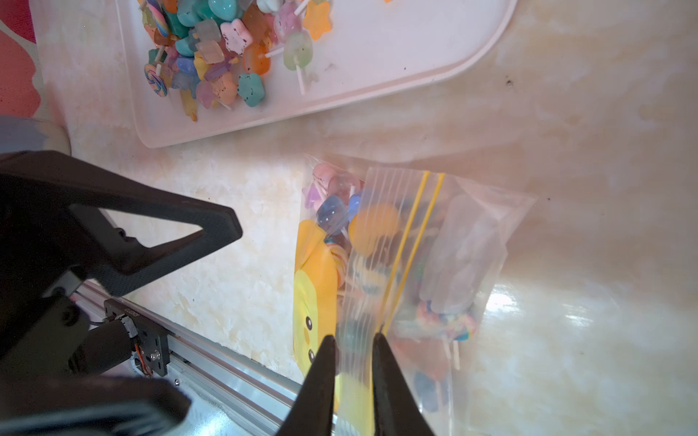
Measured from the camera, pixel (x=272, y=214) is 22cm away.
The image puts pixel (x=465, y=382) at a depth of 16cm.
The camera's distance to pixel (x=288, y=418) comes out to 6cm.
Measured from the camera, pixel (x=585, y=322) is 12cm away.
